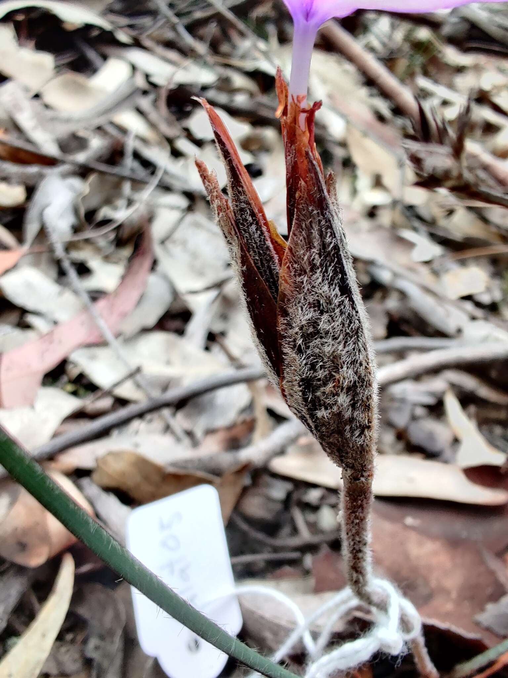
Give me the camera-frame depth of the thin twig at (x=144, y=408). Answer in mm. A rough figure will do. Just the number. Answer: 128
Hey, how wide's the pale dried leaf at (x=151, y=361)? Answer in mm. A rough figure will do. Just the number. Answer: 12
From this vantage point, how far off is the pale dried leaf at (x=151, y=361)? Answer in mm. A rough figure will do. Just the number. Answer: 144
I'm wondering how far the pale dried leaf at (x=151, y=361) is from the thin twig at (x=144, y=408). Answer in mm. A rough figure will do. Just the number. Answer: 17
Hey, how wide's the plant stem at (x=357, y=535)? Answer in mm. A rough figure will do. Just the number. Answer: 3
